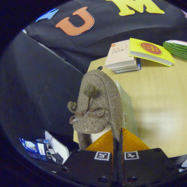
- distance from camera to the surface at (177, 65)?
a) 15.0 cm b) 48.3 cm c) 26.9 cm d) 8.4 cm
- c
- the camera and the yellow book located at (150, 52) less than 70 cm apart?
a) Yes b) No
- a
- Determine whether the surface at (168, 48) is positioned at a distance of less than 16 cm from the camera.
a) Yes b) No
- b
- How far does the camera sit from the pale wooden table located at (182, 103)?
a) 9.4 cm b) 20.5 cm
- b
